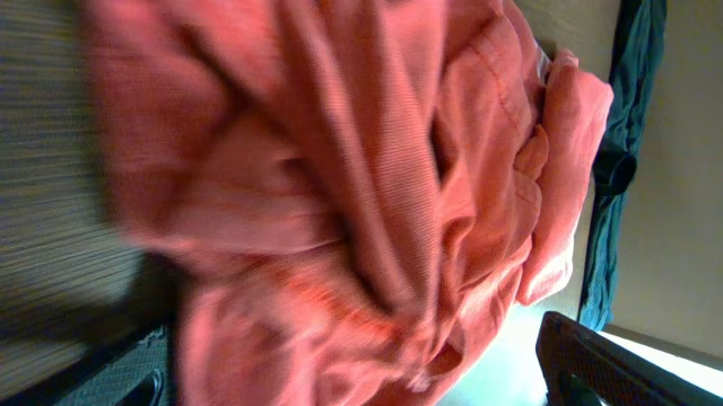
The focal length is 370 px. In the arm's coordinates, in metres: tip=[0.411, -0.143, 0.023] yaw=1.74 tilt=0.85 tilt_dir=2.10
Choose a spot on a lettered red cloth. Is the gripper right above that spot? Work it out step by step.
Lettered red cloth: at (350, 151)
Spot straight below the gripper: (332, 320)
Gap right in the image ≈ 0.001 m
Gap up in the image ≈ 0.047 m
Image right, in the arm's axes = (cos(yaw), sin(yaw)) = (cos(1.74), sin(1.74)) = (-0.168, 0.986)
Image up, in the arm's axes = (-sin(yaw), cos(yaw)) = (-0.986, -0.168)
Move = gap right × image right + gap up × image up = 0.001 × (-0.168, 0.986) + 0.047 × (-0.986, -0.168) = (-0.047, -0.007) m
Goal = tip + move = (0.411, -0.143) + (-0.047, -0.007) = (0.364, -0.150) m
Distance to move = √((-0.047)² + (-0.007)²) = 0.048 m
Lined up (within 0.02 m)? 0.048 ≥ 0.02, so no
